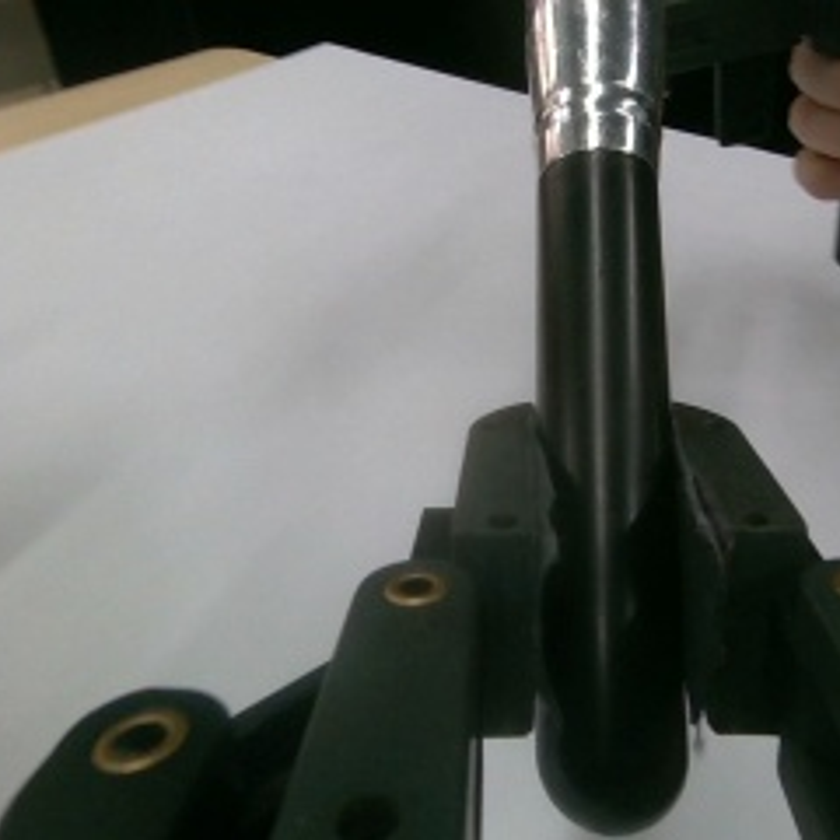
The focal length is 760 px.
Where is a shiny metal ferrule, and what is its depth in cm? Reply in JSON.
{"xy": [593, 43], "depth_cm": 8.6}
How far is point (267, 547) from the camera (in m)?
0.219
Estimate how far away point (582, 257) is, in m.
0.082
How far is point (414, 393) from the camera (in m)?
0.282
